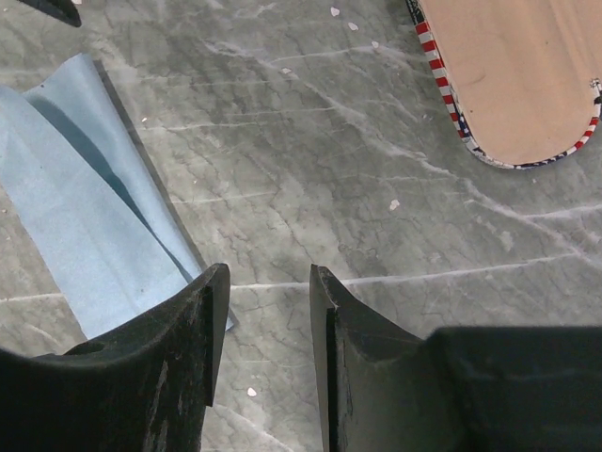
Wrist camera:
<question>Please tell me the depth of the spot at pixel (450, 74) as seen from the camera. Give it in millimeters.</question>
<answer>It's roughly 170 mm from the lens.</answer>
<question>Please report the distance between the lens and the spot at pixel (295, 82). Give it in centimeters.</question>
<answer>Estimated at 18.8 cm.</answer>
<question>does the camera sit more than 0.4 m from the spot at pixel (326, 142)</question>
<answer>nope</answer>
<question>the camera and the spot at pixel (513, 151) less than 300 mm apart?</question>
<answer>yep</answer>
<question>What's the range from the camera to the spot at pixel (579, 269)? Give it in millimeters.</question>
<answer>It's 193 mm away.</answer>
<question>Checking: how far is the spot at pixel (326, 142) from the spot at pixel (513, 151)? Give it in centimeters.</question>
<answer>Estimated: 8.0 cm.</answer>
